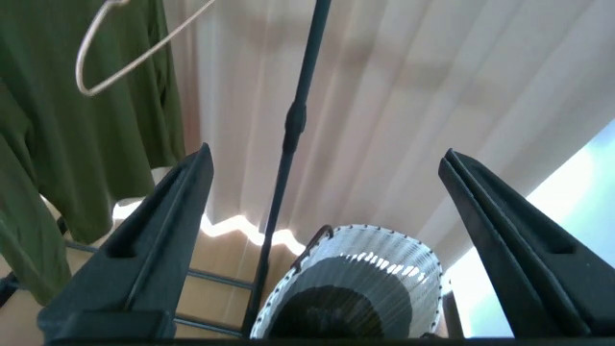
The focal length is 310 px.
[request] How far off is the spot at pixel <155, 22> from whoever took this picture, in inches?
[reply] About 26.2 inches.
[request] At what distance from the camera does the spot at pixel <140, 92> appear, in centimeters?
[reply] 75.4 centimeters from the camera.
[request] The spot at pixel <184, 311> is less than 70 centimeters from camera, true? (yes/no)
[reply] No
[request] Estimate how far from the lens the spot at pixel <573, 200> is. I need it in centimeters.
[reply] The spot at pixel <573, 200> sits about 79.0 centimeters away.
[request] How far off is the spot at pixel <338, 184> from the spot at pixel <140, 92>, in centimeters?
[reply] About 61.1 centimeters, straight-line.
